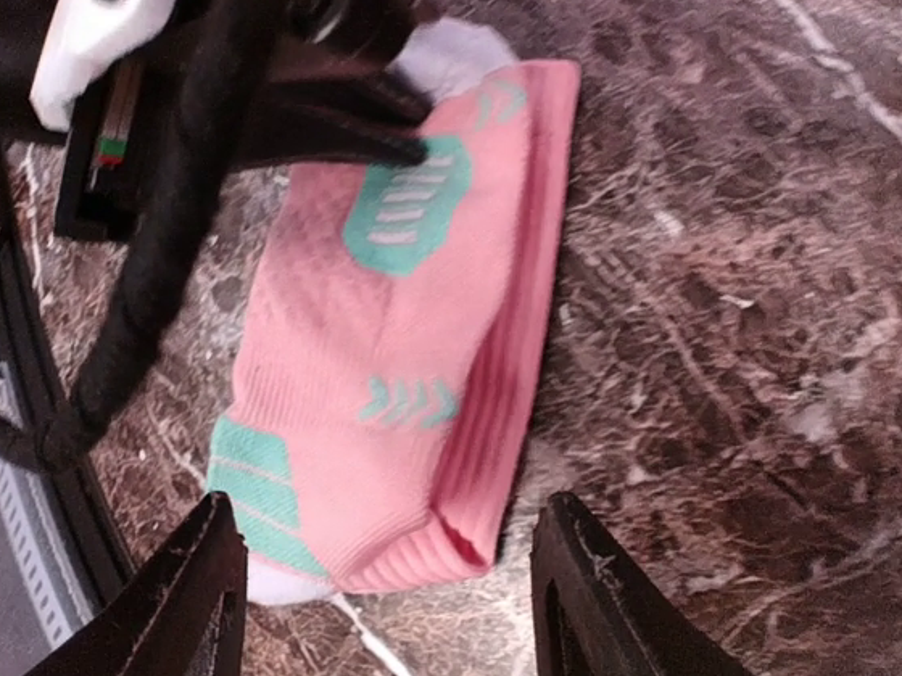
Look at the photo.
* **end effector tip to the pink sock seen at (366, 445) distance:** 2.8 inches
